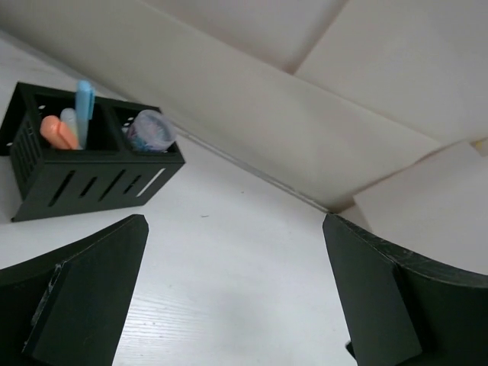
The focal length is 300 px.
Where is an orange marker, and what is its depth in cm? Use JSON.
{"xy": [55, 130], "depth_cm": 28.8}
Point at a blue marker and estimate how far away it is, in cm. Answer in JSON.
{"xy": [85, 93], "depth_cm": 33.6}
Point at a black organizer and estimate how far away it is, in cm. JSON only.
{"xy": [109, 175], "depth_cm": 36.3}
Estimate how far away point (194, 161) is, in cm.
67.0
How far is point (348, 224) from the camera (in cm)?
12.2
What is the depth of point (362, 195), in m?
1.003
